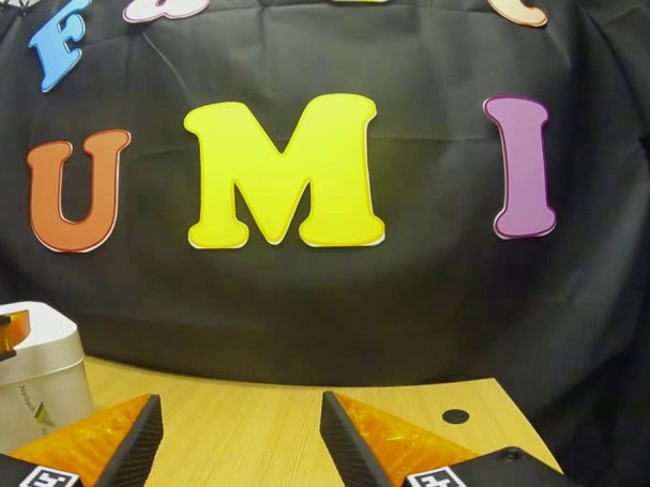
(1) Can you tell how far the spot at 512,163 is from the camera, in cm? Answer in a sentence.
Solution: Measured from the camera, the spot at 512,163 is 59 cm away.
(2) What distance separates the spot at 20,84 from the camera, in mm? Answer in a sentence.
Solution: From the lens, the spot at 20,84 is about 637 mm away.
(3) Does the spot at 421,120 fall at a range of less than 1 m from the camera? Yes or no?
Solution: Yes
